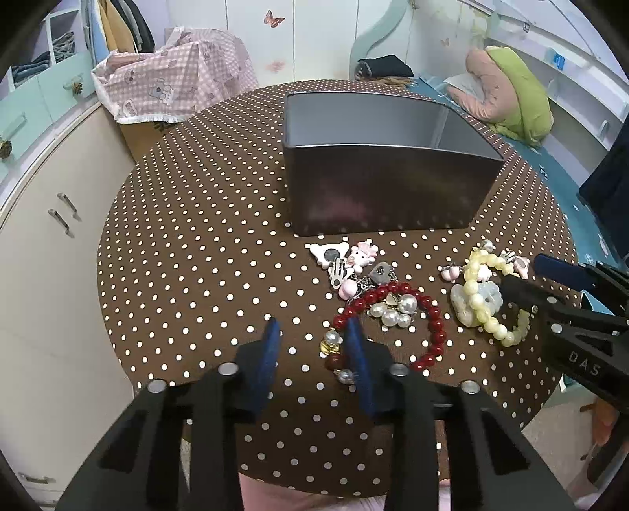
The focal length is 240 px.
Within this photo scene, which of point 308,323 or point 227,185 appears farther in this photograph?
point 227,185

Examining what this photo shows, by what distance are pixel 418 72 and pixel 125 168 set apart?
1.96m

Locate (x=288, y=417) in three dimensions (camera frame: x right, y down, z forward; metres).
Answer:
(-0.013, 0.077, 0.104)

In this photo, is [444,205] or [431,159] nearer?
[431,159]

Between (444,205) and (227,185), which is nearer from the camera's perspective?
(444,205)

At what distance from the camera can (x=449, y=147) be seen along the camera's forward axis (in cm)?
17.6

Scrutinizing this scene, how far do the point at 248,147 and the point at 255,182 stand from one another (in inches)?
2.64

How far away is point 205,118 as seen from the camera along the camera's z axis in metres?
0.30

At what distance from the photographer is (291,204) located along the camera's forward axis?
14.3 centimetres

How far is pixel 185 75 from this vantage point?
56.2 centimetres

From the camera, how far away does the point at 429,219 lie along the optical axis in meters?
0.16

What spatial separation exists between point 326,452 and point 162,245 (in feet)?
0.59

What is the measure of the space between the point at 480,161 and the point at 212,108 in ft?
1.30

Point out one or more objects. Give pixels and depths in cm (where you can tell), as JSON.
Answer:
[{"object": "red bead bracelet", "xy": [431, 311]}, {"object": "brown dotted table", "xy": [205, 252], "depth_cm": 15.9}, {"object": "open dark grey box", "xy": [393, 189], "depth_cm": 13.4}]

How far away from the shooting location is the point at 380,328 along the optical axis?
5.10 inches

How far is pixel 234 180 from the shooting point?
201 mm

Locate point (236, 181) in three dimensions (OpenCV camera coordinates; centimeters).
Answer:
(-7.1, -7.4, 20.1)

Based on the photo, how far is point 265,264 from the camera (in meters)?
0.15
